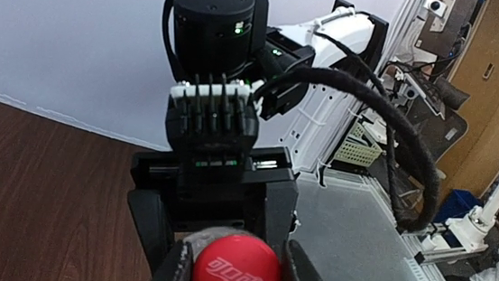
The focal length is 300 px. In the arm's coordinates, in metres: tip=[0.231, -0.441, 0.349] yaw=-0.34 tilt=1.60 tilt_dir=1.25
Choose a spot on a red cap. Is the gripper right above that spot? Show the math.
Red cap: pixel (236, 270)
Where the gripper would land: (236, 254)
Offset right in the picture ~ -0.002 m
Offset up in the picture ~ -0.010 m
Picture right, in the arm's axes = (cos(yaw), sin(yaw)) = (cos(-0.34), sin(-0.34)) = (0.943, -0.333)
Picture up, in the arm's axes = (-sin(yaw), cos(yaw)) = (0.333, 0.943)
Move = offset right * picture right + offset up * picture up = -0.002 * (0.943, -0.333) + (-0.010) * (0.333, 0.943) = (-0.005, -0.009) m
Target = tip + move = (0.231, -0.441) + (-0.005, -0.009) = (0.226, -0.450) m
Length of the move = sqrt((-0.005)**2 + (-0.009)**2) = 0.010 m
Lined up (within 0.02 m)? 0.010 < 0.02, so yes
